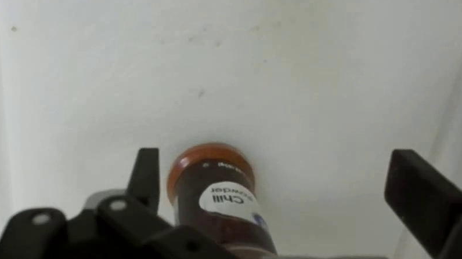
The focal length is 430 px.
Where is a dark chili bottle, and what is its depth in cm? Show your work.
Pixel: (210, 177)
Edge pixels: (175, 217), (254, 195)
Apparent size = √((254 - 175)² + (217 - 195)²) = 82 px
Actual size ≈ 3.8 cm
Depth = focal length × actual size / apparent size = 430 × 3.8 / 82 = 19.9 cm
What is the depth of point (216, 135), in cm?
23.7
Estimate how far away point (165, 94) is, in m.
0.225
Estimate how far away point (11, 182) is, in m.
0.242
